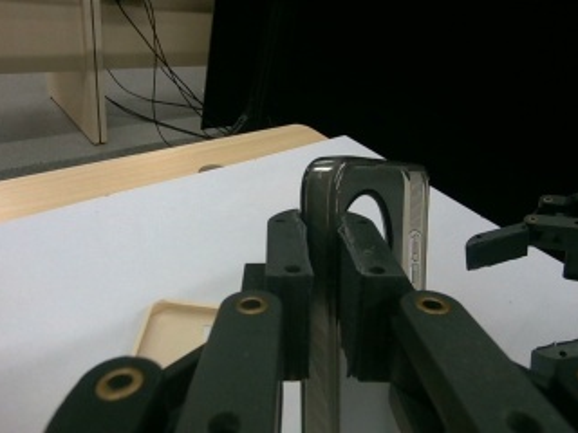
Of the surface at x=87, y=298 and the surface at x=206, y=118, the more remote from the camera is the surface at x=206, y=118.
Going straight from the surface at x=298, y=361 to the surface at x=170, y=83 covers 2131 mm.
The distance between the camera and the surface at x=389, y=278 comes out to 79 mm.
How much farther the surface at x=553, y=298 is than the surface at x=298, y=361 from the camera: 335 mm.
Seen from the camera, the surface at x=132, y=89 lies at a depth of 2106 mm.
